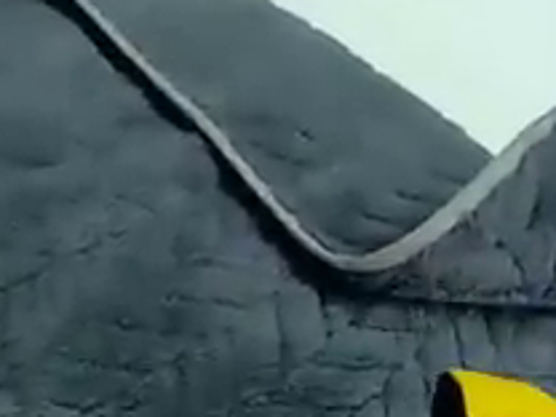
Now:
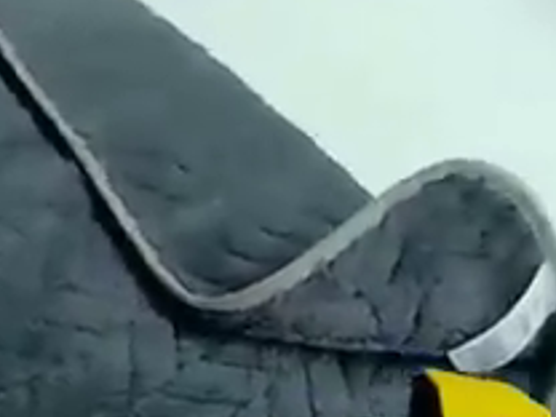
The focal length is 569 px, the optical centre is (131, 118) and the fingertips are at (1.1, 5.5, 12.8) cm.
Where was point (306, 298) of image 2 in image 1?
[451, 250]
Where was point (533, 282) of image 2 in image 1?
out of view
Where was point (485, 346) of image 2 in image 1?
out of view
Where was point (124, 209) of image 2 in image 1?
[255, 176]
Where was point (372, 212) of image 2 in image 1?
[507, 159]
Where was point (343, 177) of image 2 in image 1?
[462, 138]
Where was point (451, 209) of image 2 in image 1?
out of view
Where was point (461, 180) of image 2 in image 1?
out of view
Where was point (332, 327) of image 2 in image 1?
[478, 280]
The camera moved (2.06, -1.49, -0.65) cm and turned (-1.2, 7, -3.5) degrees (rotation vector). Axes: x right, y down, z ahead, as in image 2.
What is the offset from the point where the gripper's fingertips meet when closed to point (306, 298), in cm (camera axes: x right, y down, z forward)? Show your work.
Same point in image 1: (451, 250)
Lens distortion: too large to triangulate
Depth: about 16.7 cm
Right of the camera: about 5.5 cm
Down from the camera: about 5.7 cm
Offset = (right, down, depth) - fingertips = (5.5, 5.7, 16.7) - (1.1, 5.5, 12.8) = (4.4, 0.2, 3.9) cm
Between the fingers? no
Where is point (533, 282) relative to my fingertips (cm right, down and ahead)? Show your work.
Same point in image 1: out of view, so can't triangulate
Depth: about 15.9 cm
Right of the camera: about 14.2 cm
Down from the camera: about 5.8 cm
Offset = (right, down, depth) - fingertips = (14.2, 5.8, 15.9) - (1.1, 5.5, 12.8) = (13.1, 0.3, 3.1) cm
Between the fingers? no
